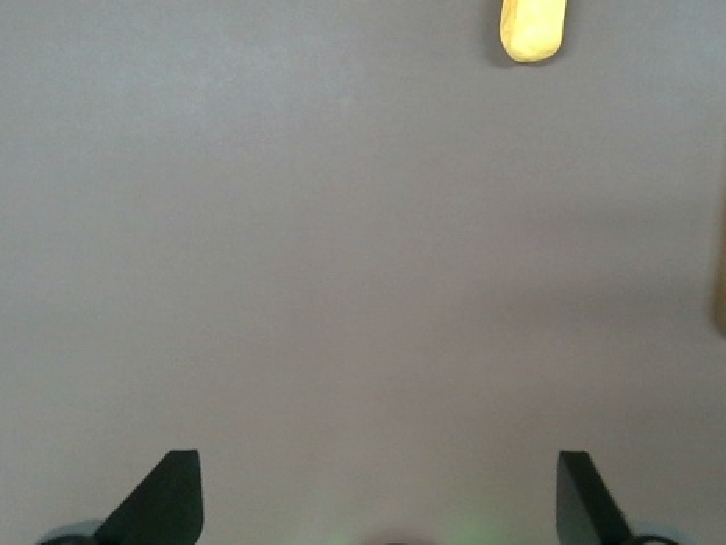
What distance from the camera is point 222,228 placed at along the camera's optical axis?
2.206 ft

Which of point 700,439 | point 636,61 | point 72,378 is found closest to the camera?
point 636,61

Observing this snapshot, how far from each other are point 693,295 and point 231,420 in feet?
1.781

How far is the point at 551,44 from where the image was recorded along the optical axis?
0.549m

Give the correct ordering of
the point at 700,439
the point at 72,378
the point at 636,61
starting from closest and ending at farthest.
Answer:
the point at 636,61
the point at 700,439
the point at 72,378

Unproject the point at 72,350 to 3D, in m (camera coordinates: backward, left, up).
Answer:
(-0.728, 0.333, -0.090)

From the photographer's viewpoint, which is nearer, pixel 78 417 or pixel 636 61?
pixel 636 61

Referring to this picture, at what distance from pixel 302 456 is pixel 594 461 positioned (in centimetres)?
34.3

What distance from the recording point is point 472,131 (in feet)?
2.024

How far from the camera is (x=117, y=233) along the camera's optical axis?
68.8 centimetres

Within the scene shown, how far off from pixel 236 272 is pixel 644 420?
491 mm

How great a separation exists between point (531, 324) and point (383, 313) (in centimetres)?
16.5

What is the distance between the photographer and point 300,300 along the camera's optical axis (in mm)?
681

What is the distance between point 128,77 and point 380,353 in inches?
15.58

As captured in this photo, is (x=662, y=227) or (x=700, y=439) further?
(x=700, y=439)

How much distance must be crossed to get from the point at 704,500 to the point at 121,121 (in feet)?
2.580

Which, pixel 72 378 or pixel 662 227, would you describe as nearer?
pixel 662 227

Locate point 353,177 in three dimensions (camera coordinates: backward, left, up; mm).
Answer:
(-642, 9, 101)

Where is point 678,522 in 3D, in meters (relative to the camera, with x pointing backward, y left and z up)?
(-0.692, -0.377, -0.299)

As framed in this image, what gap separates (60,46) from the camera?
0.646 meters

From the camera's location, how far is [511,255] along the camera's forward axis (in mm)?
642

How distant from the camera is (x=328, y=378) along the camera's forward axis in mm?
700

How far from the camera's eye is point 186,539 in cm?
14.8
